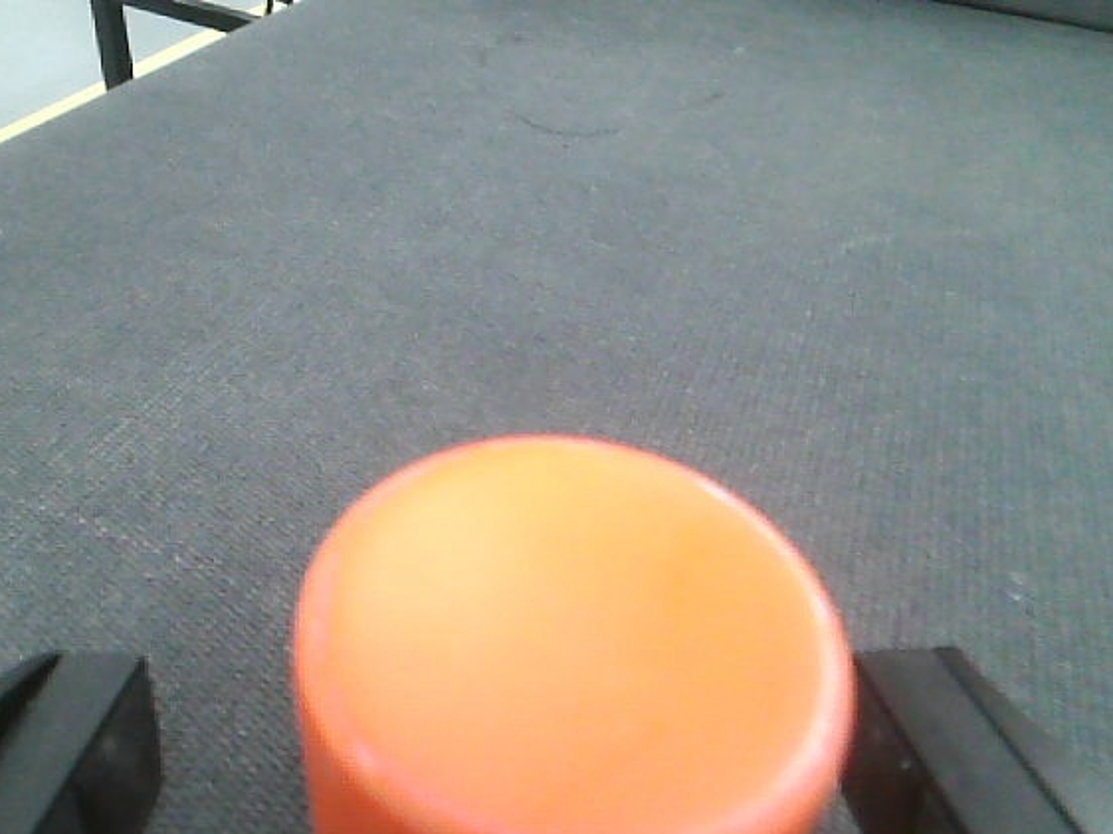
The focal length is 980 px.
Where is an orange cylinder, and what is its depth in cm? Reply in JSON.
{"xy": [575, 688], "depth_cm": 7.2}
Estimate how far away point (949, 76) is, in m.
0.380
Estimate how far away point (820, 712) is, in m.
0.071
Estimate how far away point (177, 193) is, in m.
0.260
